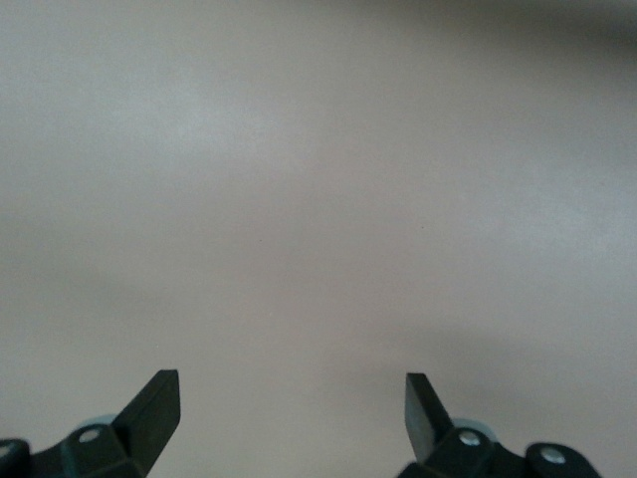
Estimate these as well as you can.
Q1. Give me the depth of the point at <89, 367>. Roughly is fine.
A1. 22 in

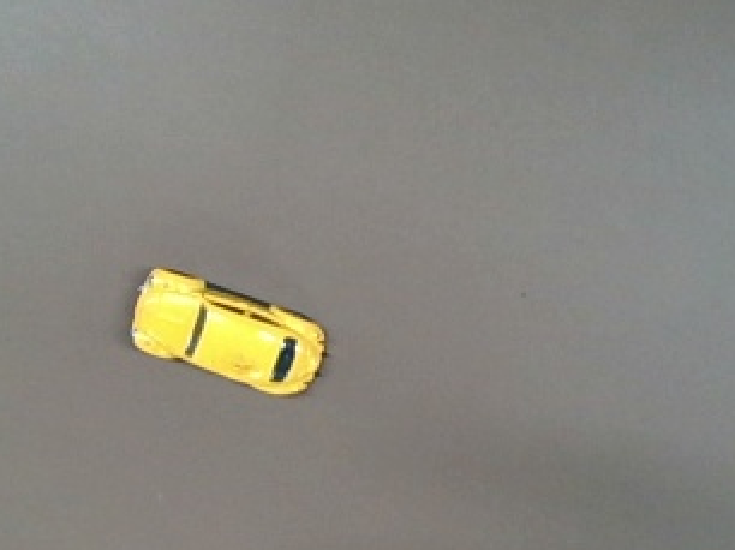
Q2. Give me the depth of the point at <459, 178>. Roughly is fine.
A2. 21 in

